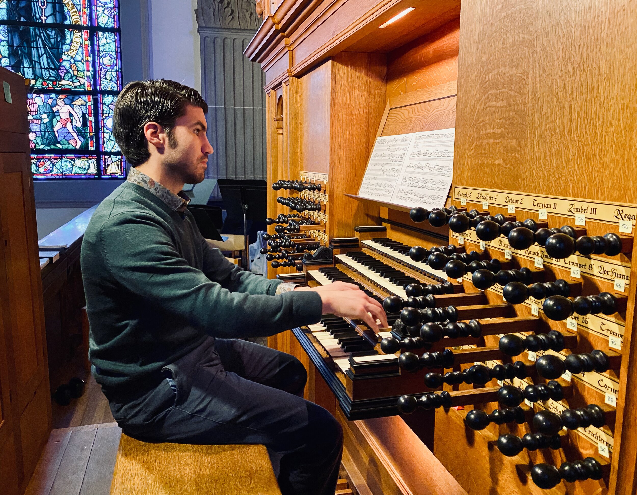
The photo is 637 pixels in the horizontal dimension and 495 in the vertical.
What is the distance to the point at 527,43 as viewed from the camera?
1.18 meters

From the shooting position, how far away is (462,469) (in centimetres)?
158

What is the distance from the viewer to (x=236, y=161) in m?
7.83

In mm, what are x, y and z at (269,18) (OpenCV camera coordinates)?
(-320, -1514, 3303)

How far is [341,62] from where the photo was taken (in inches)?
103

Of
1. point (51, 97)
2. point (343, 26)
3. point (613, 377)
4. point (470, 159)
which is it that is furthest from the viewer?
point (51, 97)

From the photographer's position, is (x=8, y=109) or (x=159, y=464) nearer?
(x=159, y=464)

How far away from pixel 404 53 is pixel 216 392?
6.09 feet

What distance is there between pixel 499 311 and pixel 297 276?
154 cm

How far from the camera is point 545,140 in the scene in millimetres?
1140

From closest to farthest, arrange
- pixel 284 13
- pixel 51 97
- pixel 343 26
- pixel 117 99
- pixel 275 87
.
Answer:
pixel 117 99 < pixel 343 26 < pixel 284 13 < pixel 275 87 < pixel 51 97

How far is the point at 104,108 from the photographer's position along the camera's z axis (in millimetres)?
7363

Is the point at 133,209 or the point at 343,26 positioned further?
the point at 343,26

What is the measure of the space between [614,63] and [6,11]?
8050 millimetres

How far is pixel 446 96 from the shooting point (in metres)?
2.15

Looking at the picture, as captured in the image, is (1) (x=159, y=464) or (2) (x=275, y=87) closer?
(1) (x=159, y=464)

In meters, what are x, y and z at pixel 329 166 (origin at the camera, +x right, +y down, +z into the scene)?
(0.06, -0.44, 2.75)

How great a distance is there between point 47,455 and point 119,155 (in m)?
5.61

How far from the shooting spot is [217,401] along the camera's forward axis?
62.3 inches

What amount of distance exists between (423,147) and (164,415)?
4.83 ft

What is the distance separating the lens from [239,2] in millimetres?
7477

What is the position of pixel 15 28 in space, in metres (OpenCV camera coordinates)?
(-4.12, -2.97, 6.80)

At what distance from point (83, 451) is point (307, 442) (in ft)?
5.46
